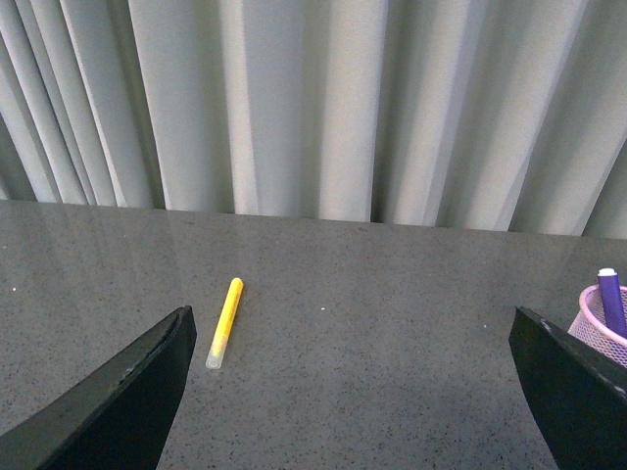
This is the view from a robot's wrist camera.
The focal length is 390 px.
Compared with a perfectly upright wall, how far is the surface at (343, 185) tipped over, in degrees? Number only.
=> 5
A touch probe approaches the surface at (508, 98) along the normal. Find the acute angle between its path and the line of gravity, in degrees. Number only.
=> 86
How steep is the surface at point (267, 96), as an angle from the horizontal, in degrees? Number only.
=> 87
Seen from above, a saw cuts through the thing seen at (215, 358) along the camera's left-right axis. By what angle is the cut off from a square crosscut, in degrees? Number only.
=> 1
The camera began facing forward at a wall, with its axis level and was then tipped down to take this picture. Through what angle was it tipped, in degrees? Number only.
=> 30
